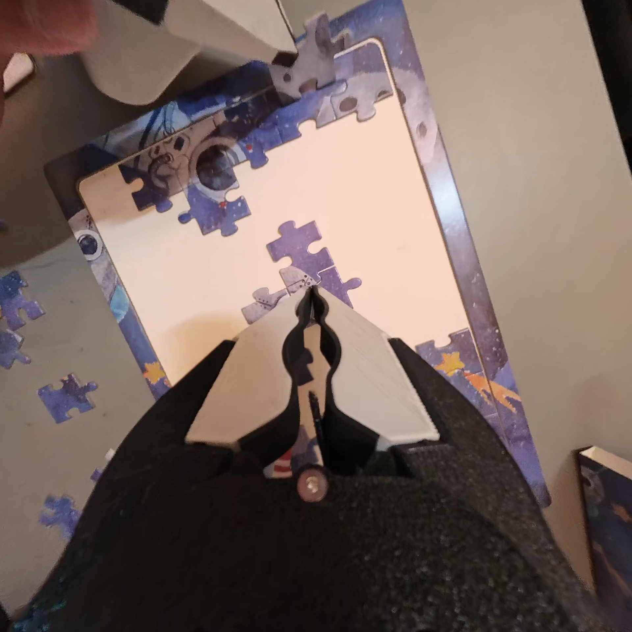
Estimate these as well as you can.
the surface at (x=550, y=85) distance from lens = 133 millimetres
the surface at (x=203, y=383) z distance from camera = 78 millimetres
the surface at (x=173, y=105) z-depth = 147 millimetres
